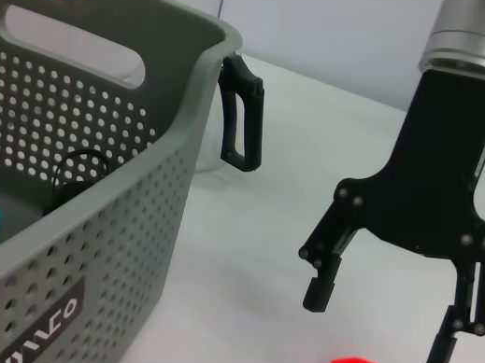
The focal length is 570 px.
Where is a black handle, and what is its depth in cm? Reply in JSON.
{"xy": [237, 80], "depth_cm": 52.2}
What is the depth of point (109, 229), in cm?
24.4
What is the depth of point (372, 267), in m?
0.506
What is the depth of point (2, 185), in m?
0.440
